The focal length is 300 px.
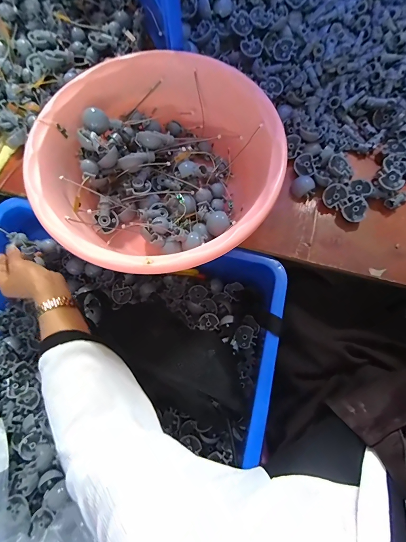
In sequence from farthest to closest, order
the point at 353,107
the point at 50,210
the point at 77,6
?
the point at 77,6 > the point at 353,107 > the point at 50,210

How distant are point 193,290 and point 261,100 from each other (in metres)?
0.326

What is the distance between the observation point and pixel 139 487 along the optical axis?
263 millimetres

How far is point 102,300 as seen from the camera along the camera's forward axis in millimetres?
575

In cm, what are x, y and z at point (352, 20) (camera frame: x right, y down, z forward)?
(25.3, -42.4, 50.6)

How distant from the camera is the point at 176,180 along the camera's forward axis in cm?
46.6

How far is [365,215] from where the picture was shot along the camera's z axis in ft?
1.526

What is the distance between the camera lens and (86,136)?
0.421 metres

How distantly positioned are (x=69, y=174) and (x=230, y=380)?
38.0cm

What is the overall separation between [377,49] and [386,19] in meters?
0.043

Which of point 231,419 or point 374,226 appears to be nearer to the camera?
point 231,419

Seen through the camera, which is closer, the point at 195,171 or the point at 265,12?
the point at 195,171

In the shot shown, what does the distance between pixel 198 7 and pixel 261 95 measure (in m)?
0.240

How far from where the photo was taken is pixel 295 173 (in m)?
0.491

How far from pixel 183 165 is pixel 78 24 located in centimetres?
37.5

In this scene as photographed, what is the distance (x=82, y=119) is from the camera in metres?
0.433

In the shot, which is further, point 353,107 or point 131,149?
point 353,107

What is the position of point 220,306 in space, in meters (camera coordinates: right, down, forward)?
(0.032, 0.064, 0.542)

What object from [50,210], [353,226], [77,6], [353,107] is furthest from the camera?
[77,6]

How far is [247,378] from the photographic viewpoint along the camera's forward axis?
487 millimetres

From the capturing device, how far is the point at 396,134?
0.496 m

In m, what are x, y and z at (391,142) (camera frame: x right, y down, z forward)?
(0.313, -0.214, 0.497)

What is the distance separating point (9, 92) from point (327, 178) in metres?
0.572
